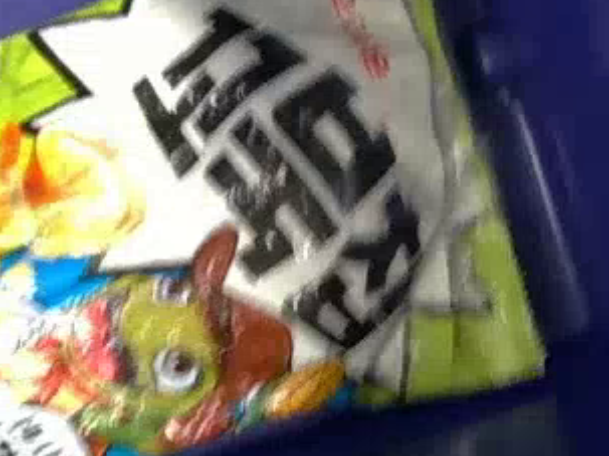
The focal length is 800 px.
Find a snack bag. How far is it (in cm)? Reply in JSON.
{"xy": [242, 195], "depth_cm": 22.0}
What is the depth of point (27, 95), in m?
0.231
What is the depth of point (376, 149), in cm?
22.3
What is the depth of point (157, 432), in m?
0.228
